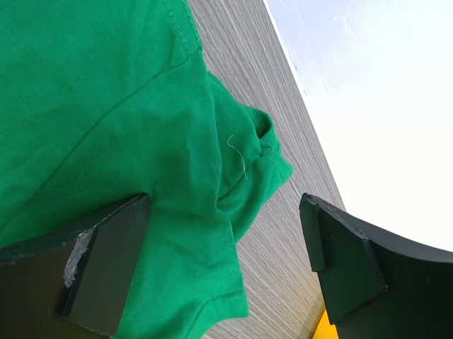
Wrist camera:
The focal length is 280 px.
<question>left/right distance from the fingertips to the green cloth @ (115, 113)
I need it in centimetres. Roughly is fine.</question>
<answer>5cm left</answer>
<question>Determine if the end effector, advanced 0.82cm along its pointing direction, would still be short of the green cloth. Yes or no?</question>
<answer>yes</answer>
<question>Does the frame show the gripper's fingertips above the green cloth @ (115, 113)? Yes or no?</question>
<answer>no</answer>
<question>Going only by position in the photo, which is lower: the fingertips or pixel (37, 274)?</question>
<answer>pixel (37, 274)</answer>
